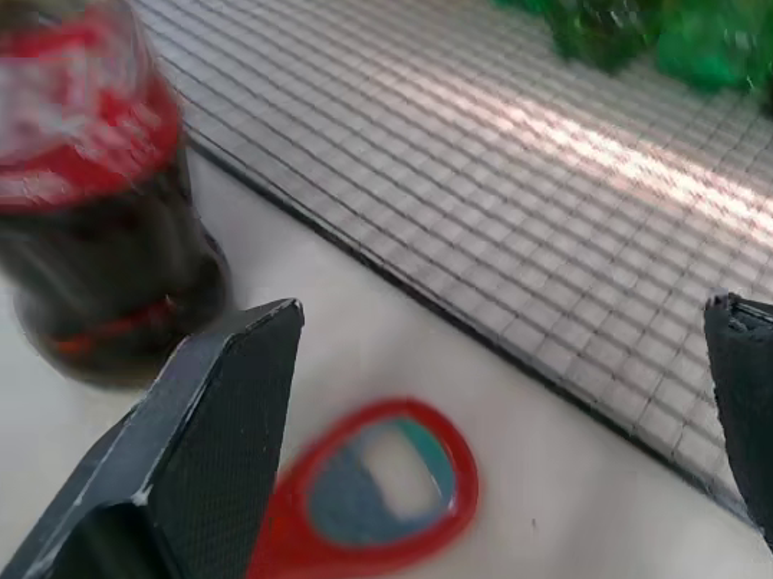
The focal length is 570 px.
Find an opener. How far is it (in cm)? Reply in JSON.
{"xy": [369, 490], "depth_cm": 15.7}
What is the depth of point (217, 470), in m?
0.066
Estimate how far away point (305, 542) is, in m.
0.145
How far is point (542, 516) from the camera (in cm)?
15.9
